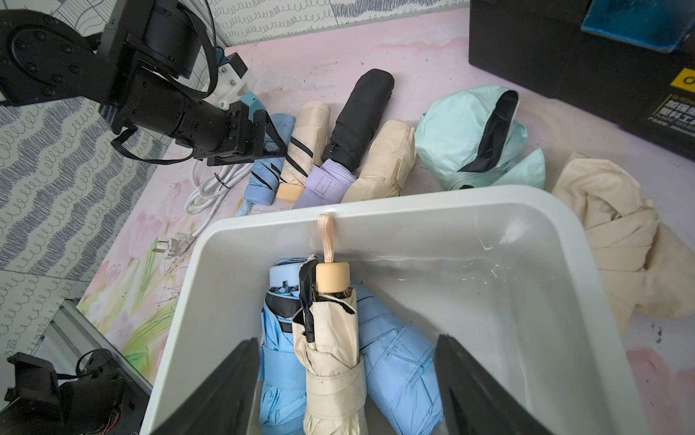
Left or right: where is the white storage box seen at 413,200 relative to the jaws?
Right!

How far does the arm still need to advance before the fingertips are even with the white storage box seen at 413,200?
Approx. 9.3 centimeters.

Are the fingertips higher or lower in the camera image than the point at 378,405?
The fingertips are higher in the camera image.

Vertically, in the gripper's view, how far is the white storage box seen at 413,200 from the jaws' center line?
Roughly 1.9 centimeters up.

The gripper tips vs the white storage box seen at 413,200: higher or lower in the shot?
The gripper tips are lower in the shot.

